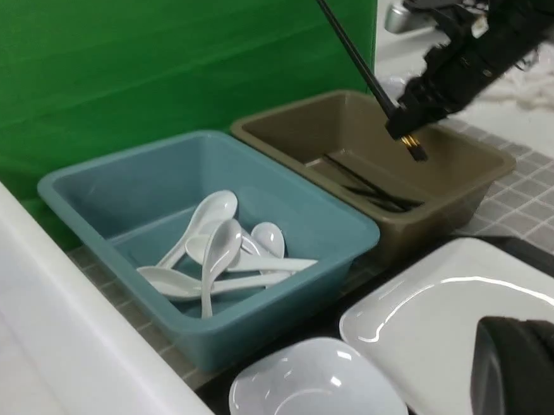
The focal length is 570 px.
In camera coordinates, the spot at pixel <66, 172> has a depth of 613 mm.
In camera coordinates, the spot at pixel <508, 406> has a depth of 87 mm.
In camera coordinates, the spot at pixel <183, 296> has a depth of 563 mm.
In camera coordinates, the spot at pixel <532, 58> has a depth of 1262 mm.
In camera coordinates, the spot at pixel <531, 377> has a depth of 91 mm.
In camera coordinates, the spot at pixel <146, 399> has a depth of 315 mm.
